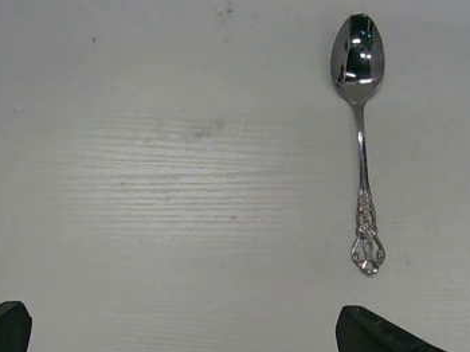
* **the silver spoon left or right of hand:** right
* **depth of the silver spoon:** 0.32m
